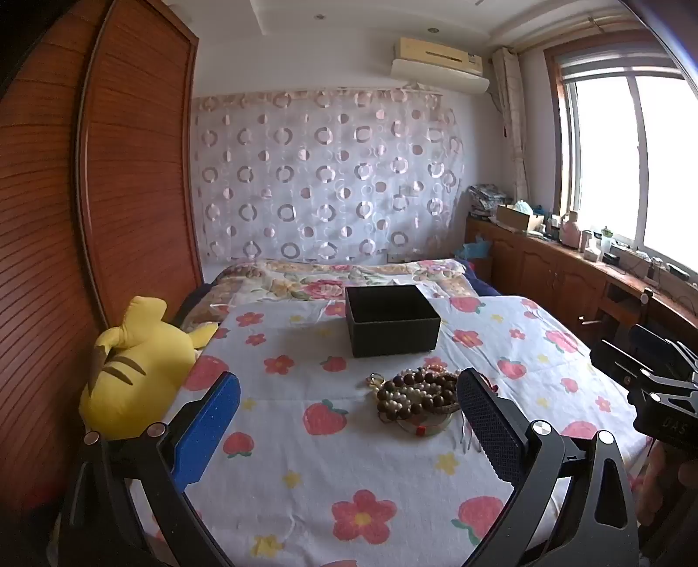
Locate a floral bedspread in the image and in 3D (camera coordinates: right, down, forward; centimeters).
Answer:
[327,278], at (-11.0, -9.3, 138.7)

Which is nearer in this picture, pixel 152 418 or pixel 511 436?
pixel 511 436

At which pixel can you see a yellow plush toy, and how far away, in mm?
[130, 370], 428 mm

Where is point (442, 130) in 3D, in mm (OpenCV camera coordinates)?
(798, -1420, 1878)

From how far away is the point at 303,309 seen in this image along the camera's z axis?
51.7 centimetres

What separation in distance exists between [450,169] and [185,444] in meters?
2.453

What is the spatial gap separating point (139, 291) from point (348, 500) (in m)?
0.935

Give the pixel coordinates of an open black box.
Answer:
(391,320)

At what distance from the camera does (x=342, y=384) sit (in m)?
0.330

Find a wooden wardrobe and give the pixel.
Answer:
(130, 174)

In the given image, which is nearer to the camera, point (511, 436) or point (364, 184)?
point (511, 436)

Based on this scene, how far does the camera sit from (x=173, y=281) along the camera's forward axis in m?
0.992

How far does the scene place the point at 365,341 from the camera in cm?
36.7

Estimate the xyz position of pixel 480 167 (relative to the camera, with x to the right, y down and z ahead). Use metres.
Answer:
(1.214, -1.186, 2.048)

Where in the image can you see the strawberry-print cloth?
(305,471)

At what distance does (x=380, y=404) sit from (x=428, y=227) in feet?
7.105

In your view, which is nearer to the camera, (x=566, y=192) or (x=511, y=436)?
(x=511, y=436)

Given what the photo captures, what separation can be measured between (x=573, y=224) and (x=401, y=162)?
141.3 centimetres

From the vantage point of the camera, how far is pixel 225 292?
44.85 inches

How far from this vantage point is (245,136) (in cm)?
174.9

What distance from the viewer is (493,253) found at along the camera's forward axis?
6.236 feet

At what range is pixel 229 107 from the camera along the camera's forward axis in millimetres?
1620
